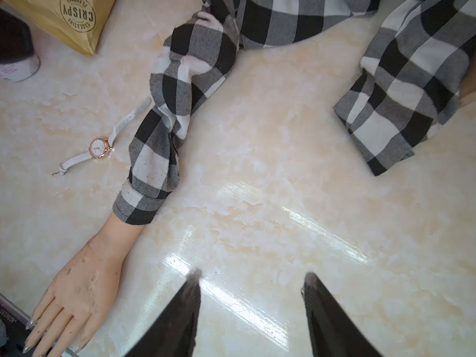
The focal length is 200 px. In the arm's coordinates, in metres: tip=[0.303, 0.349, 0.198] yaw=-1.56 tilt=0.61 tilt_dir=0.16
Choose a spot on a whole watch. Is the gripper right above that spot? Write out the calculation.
Whole watch: at (99, 148)
Going straight down, the gripper lands at: (262, 235)
Error right in the picture ≈ -0.255 m
Error up in the picture ≈ 0.119 m
Picture right, in the arm's axes = (cos(yaw), sin(yaw)) = (cos(-1.56), sin(-1.56)) = (0.011, -1.000)
Picture up, in the arm's axes = (-sin(yaw), cos(yaw)) = (1.000, 0.011)
Move = error right × picture right + error up × picture up = -0.255 × (0.011, -1.000) + 0.119 × (1.000, 0.011) = (0.116, 0.256) m
Target = tip + move = (0.303, 0.349) + (0.116, 0.256) = (0.419, 0.605) m
Length of the move = √(0.116² + 0.256²) = 0.281 m
Lined up (within 0.02 m)? 0.281 ≥ 0.02, so no
